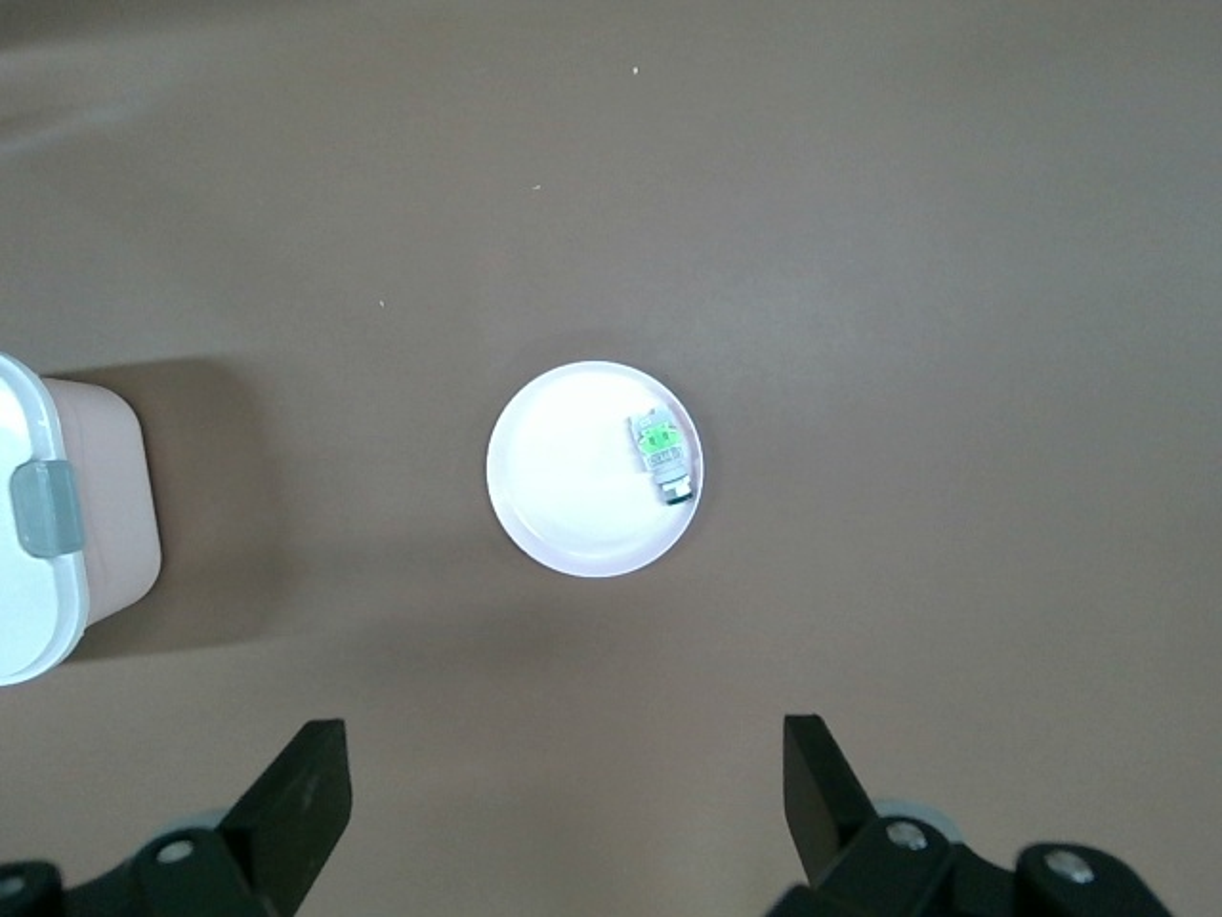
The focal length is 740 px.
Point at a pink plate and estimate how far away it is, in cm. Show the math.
Position in the image: (564, 476)
Edges: (518, 392), (670, 545)
Span in pixels = √((670 − 518)² + (545 − 392)²) = 216 px
Physical span ≈ 18.5 cm
Distance from the camera = focal length × physical span / span in pixels = 740 × 18.5 / 216 = 63.4 cm
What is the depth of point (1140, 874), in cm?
66.5
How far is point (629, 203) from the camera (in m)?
0.632
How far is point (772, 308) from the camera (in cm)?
63.7
